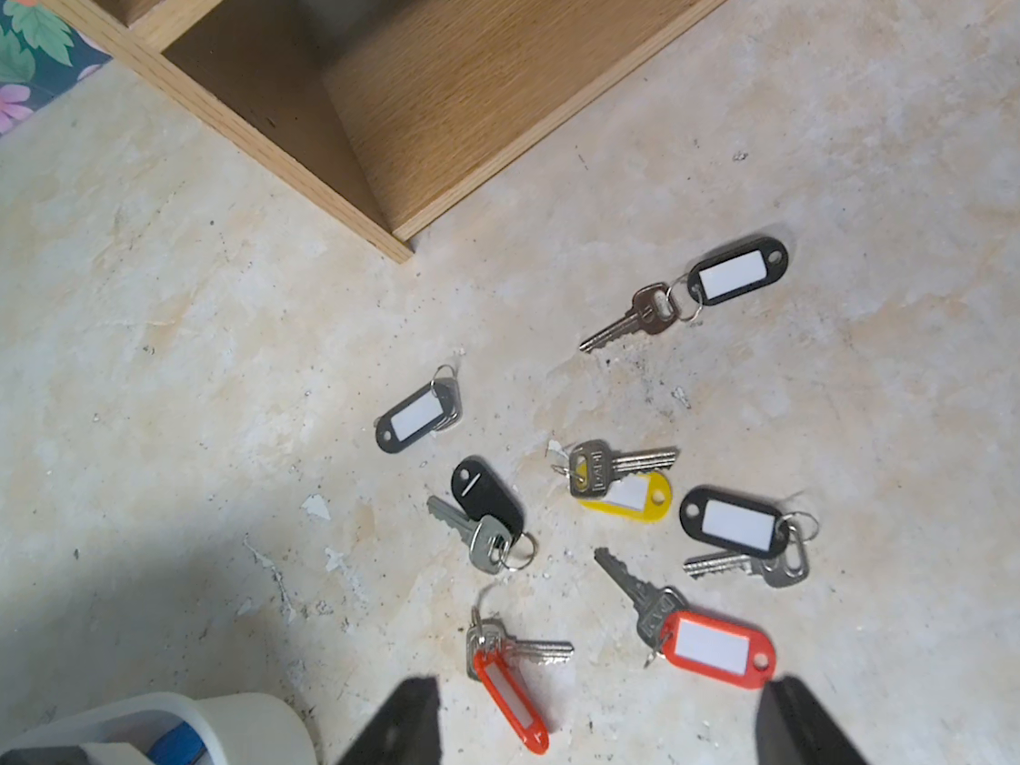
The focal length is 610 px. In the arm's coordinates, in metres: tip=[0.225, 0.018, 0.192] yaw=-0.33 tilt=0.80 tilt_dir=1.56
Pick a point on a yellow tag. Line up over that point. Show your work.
Yellow tag: at (640, 496)
Spot straight below the gripper: (709, 617)
Gap right in the image ≈ -0.029 m
Gap up in the image ≈ 0.049 m
Image right, in the arm's axes = (cos(yaw), sin(yaw)) = (cos(-0.33), sin(-0.33)) = (0.946, -0.324)
Image up, in the arm's axes = (-sin(yaw), cos(yaw)) = (0.324, 0.946)
Move = gap right * image right + gap up * image up = -0.029 * (0.946, -0.324) + 0.049 * (0.324, 0.946) = (-0.012, 0.056) m
New position = tip + move = (0.225, 0.018) + (-0.012, 0.056) = (0.213, 0.074) m
Distance to move = sqrt((-0.012)^2 + 0.056^2) = 0.057 m
Lined up before the move (within 0.02 m)? 0.057 >= 0.02, so no
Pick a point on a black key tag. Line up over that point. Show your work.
Black key tag: at (744, 268)
Spot straight below the gripper: (709, 617)
Gap right in the image ≈ 0.025 m
Gap up in the image ≈ 0.148 m
Image right, in the arm's axes = (cos(yaw), sin(yaw)) = (cos(-0.33), sin(-0.33)) = (0.946, -0.324)
Image up, in the arm's axes = (-sin(yaw), cos(yaw)) = (0.324, 0.946)
Move = gap right * image right + gap up * image up = 0.025 * (0.946, -0.324) + 0.148 * (0.324, 0.946) = (0.072, 0.132) m
New position = tip + move = (0.225, 0.018) + (0.072, 0.132) = (0.297, 0.150) m
Distance to move = sqrt(0.072^2 + 0.132^2) = 0.150 m
Lined up before the move (within 0.02 m)? 0.150 >= 0.02, so no
